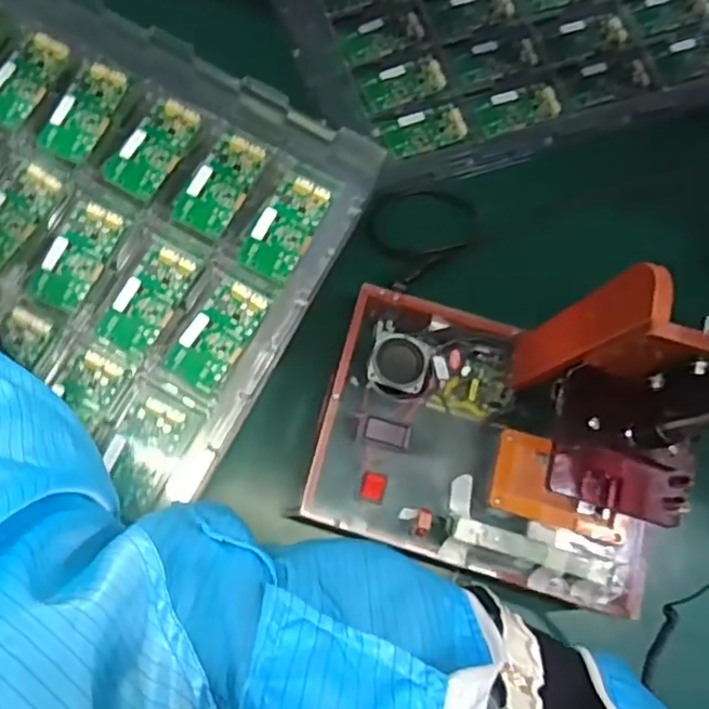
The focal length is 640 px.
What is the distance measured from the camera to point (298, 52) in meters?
0.770

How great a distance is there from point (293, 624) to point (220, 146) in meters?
0.457

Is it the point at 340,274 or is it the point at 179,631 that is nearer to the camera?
the point at 179,631

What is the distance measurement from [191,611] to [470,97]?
28.33 inches

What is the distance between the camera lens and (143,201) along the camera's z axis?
53.7 cm

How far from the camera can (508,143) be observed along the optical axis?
79.8 cm

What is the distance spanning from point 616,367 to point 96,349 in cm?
39.6

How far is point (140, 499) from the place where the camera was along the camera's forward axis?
483 millimetres

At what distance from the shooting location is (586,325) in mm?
541

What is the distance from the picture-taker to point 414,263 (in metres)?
0.716

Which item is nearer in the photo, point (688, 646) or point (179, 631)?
point (179, 631)

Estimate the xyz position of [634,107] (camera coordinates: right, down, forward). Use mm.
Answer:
(311, -286, 837)

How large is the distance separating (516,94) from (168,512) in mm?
703

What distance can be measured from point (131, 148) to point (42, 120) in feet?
0.286

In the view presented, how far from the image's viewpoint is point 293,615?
0.745ft

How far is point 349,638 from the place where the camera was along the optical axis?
0.734 feet

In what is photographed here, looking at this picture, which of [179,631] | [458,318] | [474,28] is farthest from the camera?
[474,28]

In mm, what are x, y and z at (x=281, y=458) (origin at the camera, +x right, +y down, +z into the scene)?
(-86, 115, 700)

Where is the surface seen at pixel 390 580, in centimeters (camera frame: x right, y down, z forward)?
(1.4, 11.2, 32.2)

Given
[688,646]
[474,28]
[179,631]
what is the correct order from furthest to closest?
[474,28] > [688,646] > [179,631]

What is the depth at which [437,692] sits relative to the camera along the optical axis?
21.4 cm

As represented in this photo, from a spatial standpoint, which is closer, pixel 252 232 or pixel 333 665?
pixel 333 665

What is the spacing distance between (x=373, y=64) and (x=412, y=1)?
96 mm
